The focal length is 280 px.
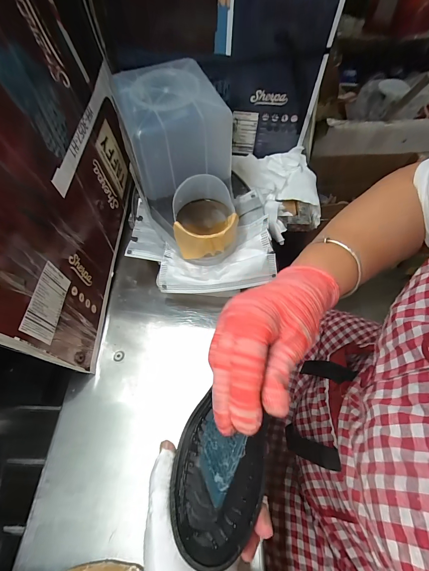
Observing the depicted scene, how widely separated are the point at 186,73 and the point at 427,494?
19.27 inches

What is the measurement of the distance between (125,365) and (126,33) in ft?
1.58

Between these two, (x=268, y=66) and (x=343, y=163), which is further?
(x=343, y=163)

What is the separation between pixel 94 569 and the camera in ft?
0.88

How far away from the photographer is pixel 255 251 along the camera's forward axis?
0.41 meters

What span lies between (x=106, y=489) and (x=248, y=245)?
343 mm

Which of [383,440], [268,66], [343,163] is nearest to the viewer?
[383,440]

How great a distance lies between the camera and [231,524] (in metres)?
0.21

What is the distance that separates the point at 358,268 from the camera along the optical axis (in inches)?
10.57

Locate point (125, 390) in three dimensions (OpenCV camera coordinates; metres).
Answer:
(-0.115, 0.136, 0.368)

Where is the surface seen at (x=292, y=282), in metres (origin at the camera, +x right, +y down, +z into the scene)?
(0.063, -0.003, 0.230)

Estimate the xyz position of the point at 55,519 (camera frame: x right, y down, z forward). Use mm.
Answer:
(-166, 243, 295)

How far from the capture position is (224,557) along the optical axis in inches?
7.64

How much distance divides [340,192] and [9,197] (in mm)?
1276

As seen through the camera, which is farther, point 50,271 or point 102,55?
point 102,55

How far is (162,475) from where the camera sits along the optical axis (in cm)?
22.3

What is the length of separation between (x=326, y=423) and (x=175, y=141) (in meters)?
0.41

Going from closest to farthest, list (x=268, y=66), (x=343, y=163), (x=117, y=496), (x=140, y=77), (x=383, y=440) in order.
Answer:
(x=383, y=440) < (x=117, y=496) < (x=140, y=77) < (x=268, y=66) < (x=343, y=163)

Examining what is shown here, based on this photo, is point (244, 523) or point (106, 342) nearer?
point (244, 523)

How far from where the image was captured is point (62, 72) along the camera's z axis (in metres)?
0.34

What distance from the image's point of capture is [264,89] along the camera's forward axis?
0.46 meters

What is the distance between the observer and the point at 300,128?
526mm

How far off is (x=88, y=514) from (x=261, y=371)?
26.5 cm
